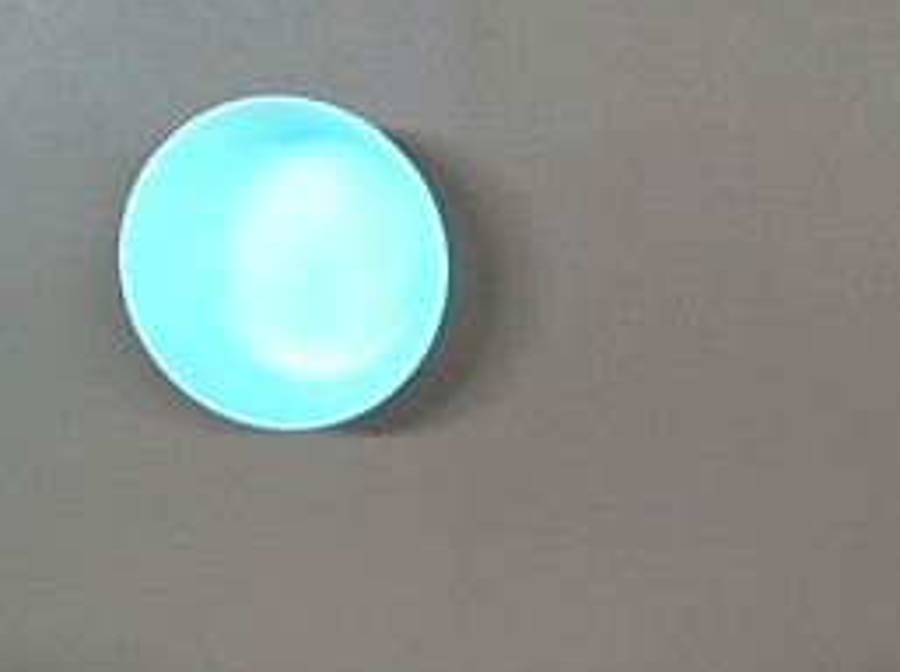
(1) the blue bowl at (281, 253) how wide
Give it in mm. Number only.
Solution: 116
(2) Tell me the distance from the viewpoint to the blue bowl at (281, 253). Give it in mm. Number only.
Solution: 524
